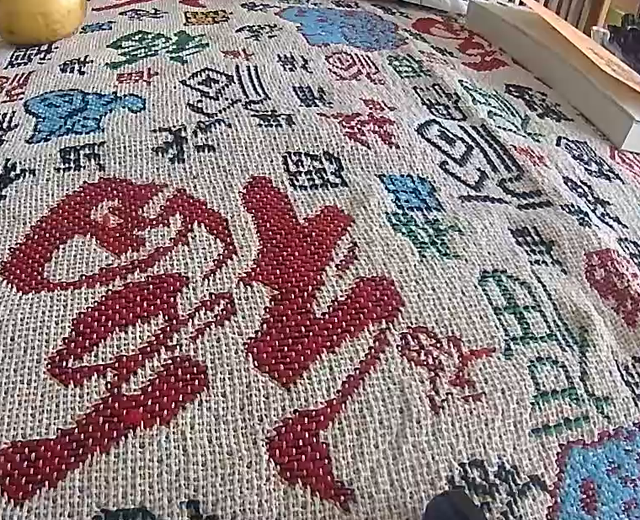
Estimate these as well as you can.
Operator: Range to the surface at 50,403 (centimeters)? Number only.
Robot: 11.0
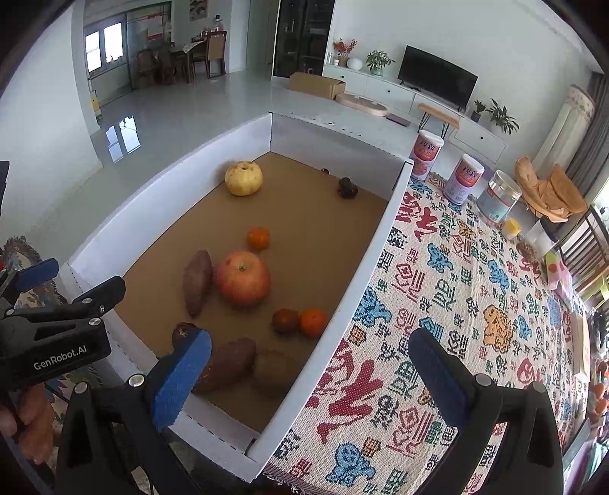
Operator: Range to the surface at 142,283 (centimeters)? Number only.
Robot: 27.5
